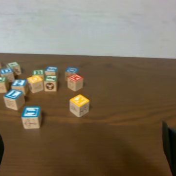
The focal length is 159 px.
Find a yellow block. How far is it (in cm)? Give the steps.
Position in the image: (79, 105)
Edges: (79, 94), (79, 117)
Apparent size = 117 - 94 = 23 px
Actual size ≈ 4.8 cm
Depth = focal length × actual size / apparent size = 159 × 4.8 / 23 = 33.2 cm
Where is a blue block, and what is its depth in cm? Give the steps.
Position in the image: (30, 115)
Edges: (31, 106), (31, 128)
Apparent size = 128 - 106 = 22 px
Actual size ≈ 4.2 cm
Depth = focal length × actual size / apparent size = 159 × 4.2 / 22 = 30.4 cm
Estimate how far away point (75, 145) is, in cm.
27.6
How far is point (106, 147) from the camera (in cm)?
27.3
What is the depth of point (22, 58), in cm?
57.0
